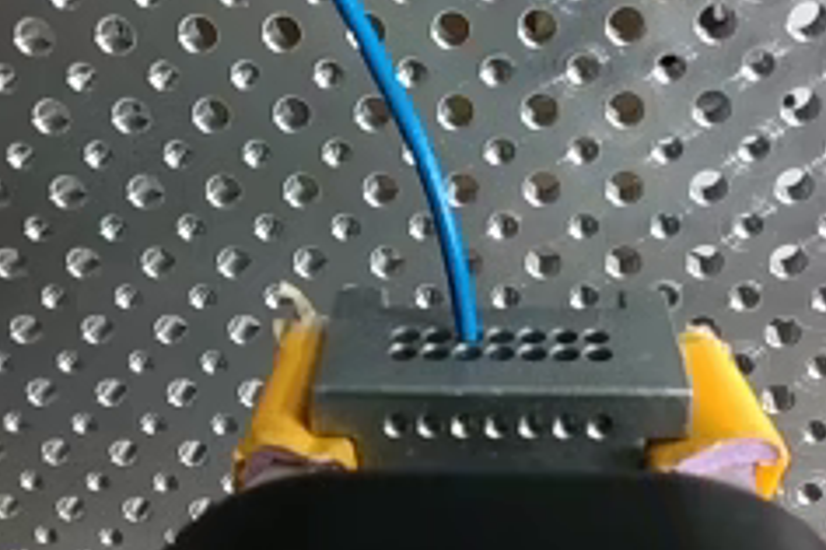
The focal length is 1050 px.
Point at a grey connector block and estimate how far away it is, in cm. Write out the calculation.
Location: (551, 397)
Endpoints: (316, 380), (687, 380)
Size in pixels = 687 - 316 = 371 px
Real size ≈ 4.4 cm
Depth = focal length * real size / size in pixels = 1050 * 4.4 / 371 = 12.5 cm
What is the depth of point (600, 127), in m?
0.250
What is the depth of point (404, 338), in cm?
13.4
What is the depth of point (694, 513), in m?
0.089
